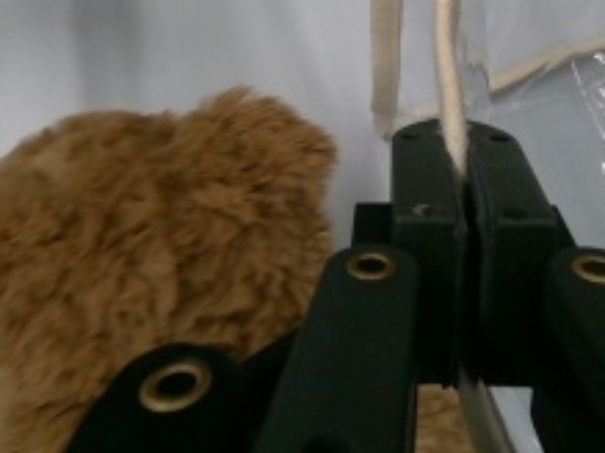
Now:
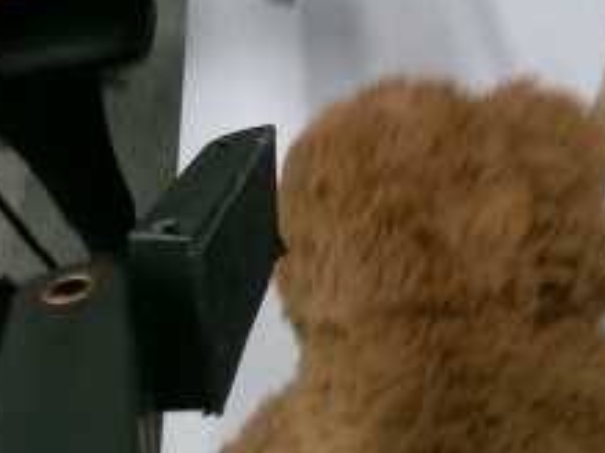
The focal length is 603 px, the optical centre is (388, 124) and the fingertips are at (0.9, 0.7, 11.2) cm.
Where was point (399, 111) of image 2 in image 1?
[49, 174]
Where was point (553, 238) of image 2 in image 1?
[222, 293]
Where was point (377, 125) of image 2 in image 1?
[16, 200]
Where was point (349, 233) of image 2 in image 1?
out of view
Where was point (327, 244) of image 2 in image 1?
out of view
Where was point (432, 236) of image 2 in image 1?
[67, 323]
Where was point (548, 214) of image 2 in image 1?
[215, 267]
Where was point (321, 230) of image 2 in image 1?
out of view
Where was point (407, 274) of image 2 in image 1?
[46, 369]
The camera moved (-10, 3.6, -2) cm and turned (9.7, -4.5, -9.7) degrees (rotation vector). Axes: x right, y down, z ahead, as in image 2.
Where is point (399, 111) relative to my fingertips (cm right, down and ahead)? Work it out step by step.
In image 1: (49, 174)
Lens distortion: small
With the camera's turn undone = (49, 174) rotated by (-9.7, 4.5, 9.7) degrees = (91, 221)
Shift in x = 91 − 399 = -308 px
Pixels from centre = 91 − 388 = -297 px
Depth = (focal length × move right − pixels from centre × move ahead) / shift = (603 × (-10) − (-297) × (-2)) / (-308) = (-6030 − 594) / (-308) = -6624 / (-308) = 21.5 cm
Right of the camera = (x − centre x) × depth / focal length = (399 − 388) × 21.5 / 603 = 0.4 cm
Down from the camera = (y − centre y) × depth / focal length = (111 − 124) × 21.5 / 603 = -0.5 cm
Offset = (right, down, depth) − fingertips = (0.4, -0.5, 21.5) − (0.9, 0.7, 11.2) = (-0.5, -1.2, 10.3) cm
Between the fingers? no
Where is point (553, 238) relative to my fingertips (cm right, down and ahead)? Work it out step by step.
In image 1: (222, 293)
Lens distortion: small
With the camera's turn undone = (222, 293) rotated by (-9.7, 4.5, 9.7) degrees = (228, 376)
Shift in x = 228 − 553 = -325 px
Pixels from centre = 228 − 388 = -160 px
Depth = (focal length × move right − pixels from centre × move ahead) / shift = (603 × (-10) − (-160) × (-2)) / (-325) = (-6030 − 320) / (-325) = -6350 / (-325) = 19.5 cm
Right of the camera = (x − centre x) × depth / focal length = (553 − 388) × 19.5 / 603 = 5.3 cm
Down from the camera = (y − centre y) × depth / focal length = (238 − 124) × 19.5 / 603 = 3.7 cm
Offset = (right, down, depth) − fingertips = (5.3, 3.7, 19.5) − (0.9, 0.7, 11.2) = (4.4, 3.0, 8.3) cm
Between the fingers? no
